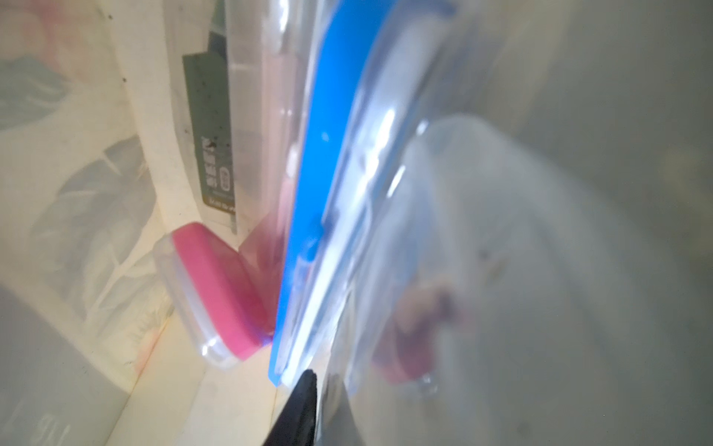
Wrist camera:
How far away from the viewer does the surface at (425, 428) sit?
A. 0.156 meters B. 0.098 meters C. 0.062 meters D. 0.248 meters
B.
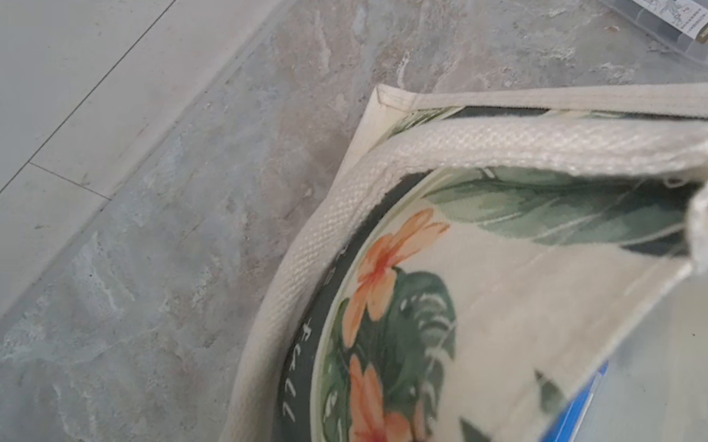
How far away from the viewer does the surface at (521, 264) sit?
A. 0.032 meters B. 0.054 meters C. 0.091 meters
C.
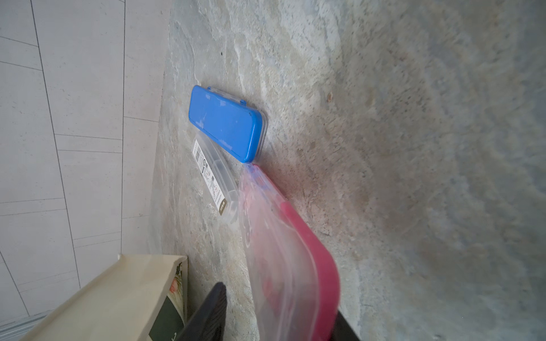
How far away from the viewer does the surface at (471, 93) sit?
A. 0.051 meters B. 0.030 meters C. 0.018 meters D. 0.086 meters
D.
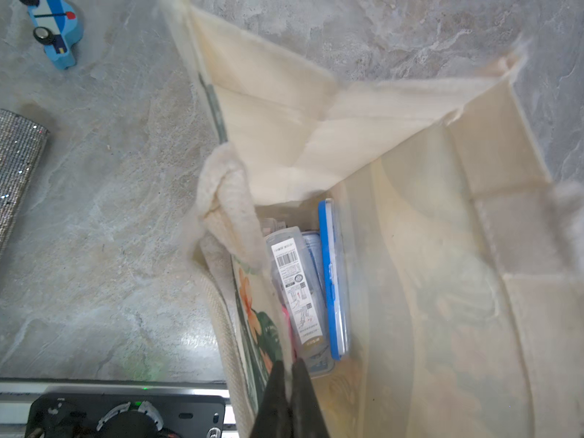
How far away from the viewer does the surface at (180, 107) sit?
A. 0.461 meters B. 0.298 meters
B.
